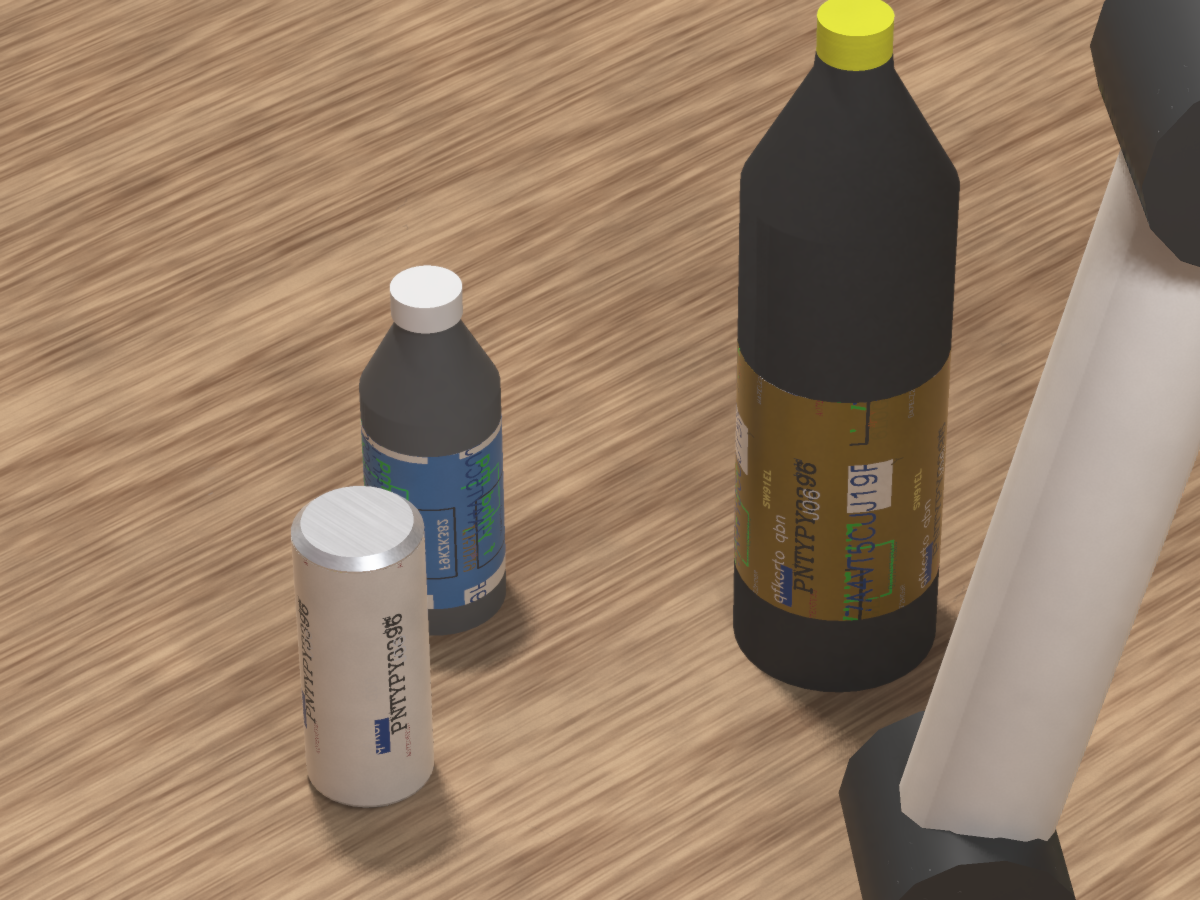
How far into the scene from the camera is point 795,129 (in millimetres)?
1667

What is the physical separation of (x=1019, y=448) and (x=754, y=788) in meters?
0.405

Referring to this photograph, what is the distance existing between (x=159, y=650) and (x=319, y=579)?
0.177 m

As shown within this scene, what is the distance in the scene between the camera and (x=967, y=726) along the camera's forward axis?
4.685 ft

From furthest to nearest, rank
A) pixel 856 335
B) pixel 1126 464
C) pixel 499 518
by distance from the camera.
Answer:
pixel 499 518 > pixel 856 335 > pixel 1126 464

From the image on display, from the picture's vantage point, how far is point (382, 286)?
204.1cm

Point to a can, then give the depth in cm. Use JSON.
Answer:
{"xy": [363, 645], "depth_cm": 169.2}

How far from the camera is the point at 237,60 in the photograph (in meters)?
2.199

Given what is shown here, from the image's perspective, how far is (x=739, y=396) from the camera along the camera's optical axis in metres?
1.752

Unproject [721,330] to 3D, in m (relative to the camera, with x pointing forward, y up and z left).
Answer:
(2.011, 0.057, -0.058)

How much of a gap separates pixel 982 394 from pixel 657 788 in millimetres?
309

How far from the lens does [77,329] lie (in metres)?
2.015

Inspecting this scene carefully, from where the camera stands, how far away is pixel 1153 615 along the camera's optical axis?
6.052ft

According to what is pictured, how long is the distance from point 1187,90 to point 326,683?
56.8cm

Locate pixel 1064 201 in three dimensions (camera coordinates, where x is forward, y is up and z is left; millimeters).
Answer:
(2093, 122, -229)

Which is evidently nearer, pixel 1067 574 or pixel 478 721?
pixel 1067 574

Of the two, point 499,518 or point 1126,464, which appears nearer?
point 1126,464

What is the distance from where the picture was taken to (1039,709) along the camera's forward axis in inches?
55.64
